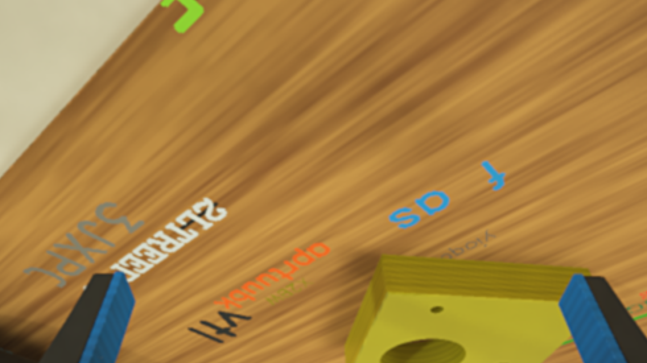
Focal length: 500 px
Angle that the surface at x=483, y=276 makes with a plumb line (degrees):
0
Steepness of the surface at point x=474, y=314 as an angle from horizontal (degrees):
0
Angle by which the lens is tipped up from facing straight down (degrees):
45
